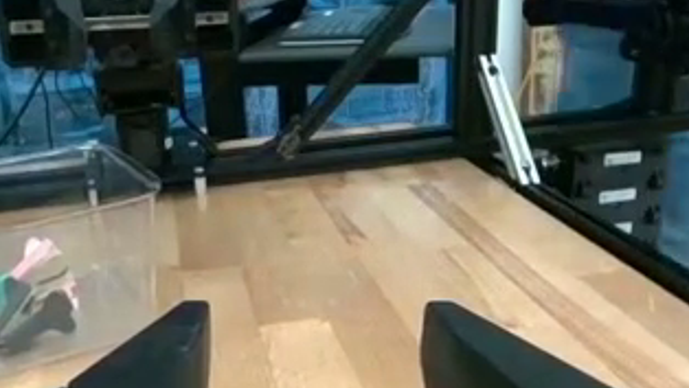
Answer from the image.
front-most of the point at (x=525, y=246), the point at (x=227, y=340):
the point at (x=227, y=340)
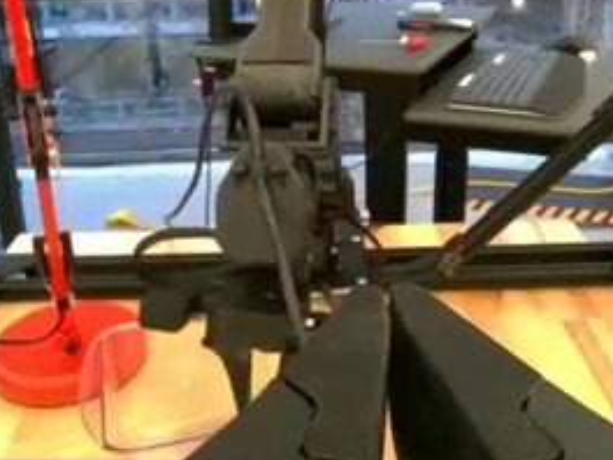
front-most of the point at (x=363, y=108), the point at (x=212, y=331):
the point at (x=212, y=331)
